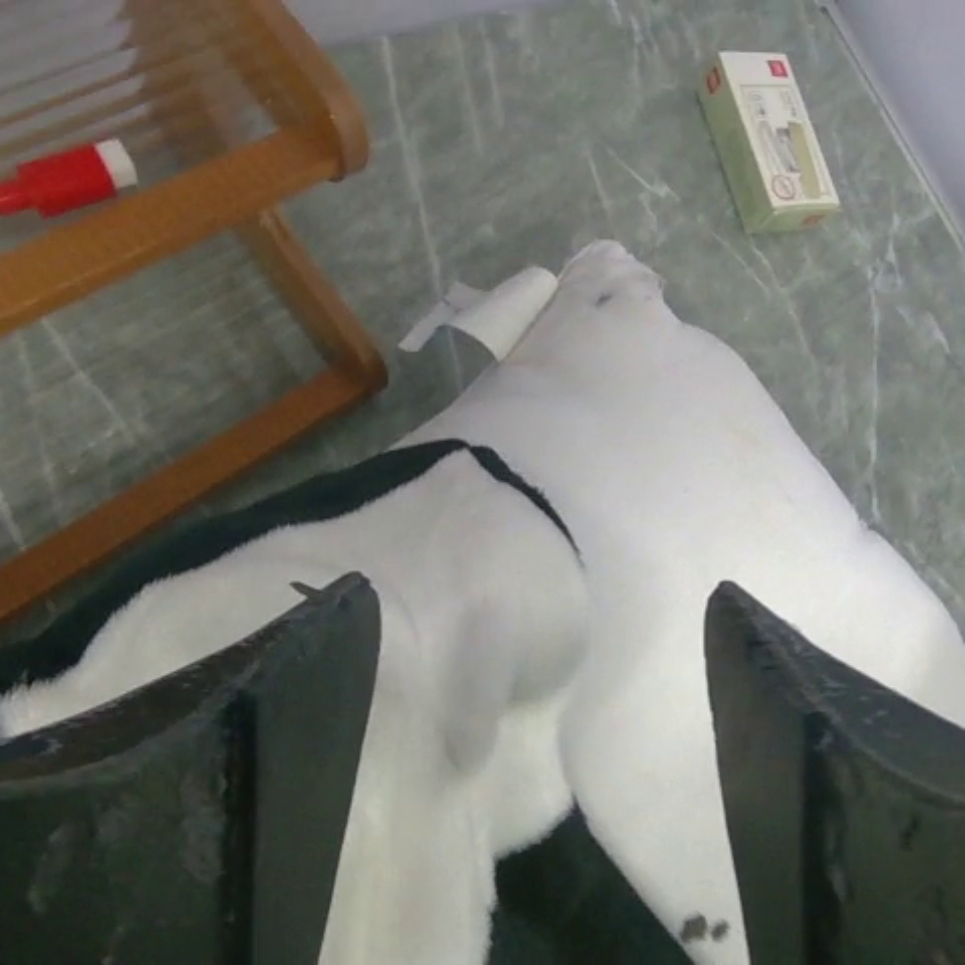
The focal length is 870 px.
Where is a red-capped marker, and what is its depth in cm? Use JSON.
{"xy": [61, 181], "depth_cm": 26.0}
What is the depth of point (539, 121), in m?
0.523
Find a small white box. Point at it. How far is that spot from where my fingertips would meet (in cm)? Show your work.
Where the fingertips would meet: pixel (541, 589), depth ~ 14.9 cm
Small white box: pixel (752, 99), depth ~ 53.7 cm
Ahead = object depth - fingertip depth = 53.7 - 14.9 = 38.8 cm
Right of the fingertips ~ 11.6 cm
Down from the fingertips ~ -25.9 cm
Straight-line distance = sqrt(ahead**2 + right**2 + down**2) = sqrt(38.8**2 + 11.6**2 + (-25.9)**2) = 48.1 cm
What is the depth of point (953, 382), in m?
0.582
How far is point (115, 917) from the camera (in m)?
0.065
